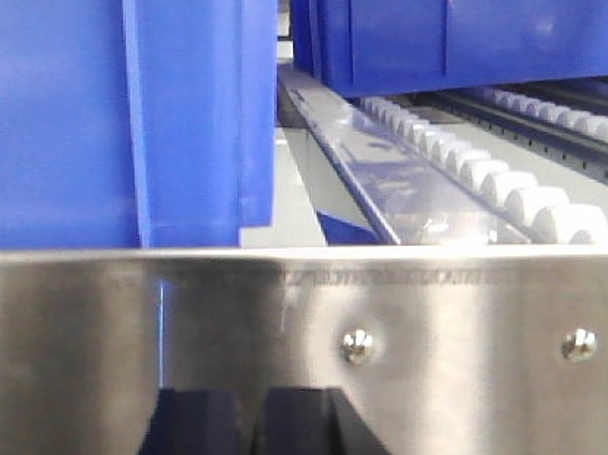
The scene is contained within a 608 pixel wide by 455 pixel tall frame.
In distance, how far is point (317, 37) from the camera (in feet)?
2.675

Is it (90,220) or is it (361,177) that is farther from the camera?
(361,177)

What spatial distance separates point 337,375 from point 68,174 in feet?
0.322

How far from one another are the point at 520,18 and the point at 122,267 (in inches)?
26.63

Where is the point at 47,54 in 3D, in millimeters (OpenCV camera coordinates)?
(-71, -48, 198)

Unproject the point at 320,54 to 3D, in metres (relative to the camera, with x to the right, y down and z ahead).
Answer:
(0.017, -0.193, 0.814)

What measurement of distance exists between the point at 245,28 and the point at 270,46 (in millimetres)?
11

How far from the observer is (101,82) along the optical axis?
0.202 meters

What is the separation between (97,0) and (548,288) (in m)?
0.146

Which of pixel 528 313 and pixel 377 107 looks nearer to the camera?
pixel 528 313

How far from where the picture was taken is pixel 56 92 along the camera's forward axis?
0.663 feet

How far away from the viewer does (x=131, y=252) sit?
7.79 inches

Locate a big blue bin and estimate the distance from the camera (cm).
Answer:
(27, 73), 19.9 cm

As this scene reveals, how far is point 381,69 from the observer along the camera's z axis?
79.1 cm

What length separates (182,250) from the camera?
0.199 m

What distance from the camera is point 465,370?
20.9 centimetres

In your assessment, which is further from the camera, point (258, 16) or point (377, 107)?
point (377, 107)

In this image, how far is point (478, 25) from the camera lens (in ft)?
2.563
